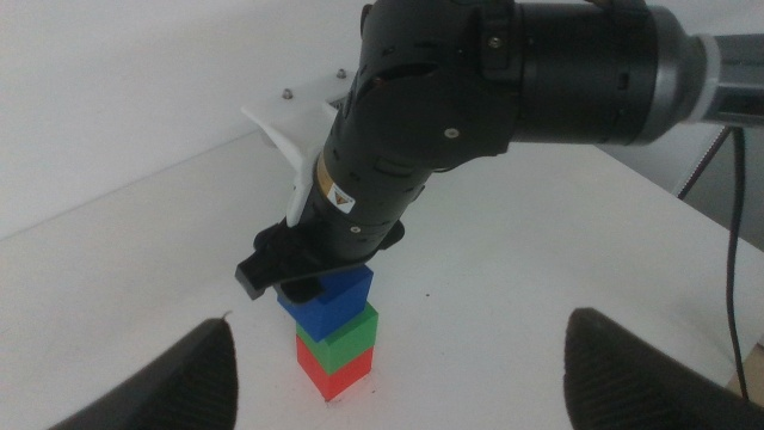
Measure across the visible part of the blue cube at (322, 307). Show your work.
Physical size ≈ 6.3 cm
Opposite edges: (296, 320), (369, 286)
Size in pixels = √((369 - 296)² + (320 - 286)²) = 81 px
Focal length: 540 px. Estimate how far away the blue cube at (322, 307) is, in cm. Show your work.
Depth = focal length · physical size / size in pixels = 540 · 6.3 / 81 = 42.0 cm
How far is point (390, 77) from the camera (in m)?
0.21
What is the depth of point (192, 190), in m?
0.67
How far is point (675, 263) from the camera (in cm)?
62.2
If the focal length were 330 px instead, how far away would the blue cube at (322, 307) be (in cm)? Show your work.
Depth = focal length · physical size / size in pixels = 330 · 6.3 / 81 = 25.7 cm
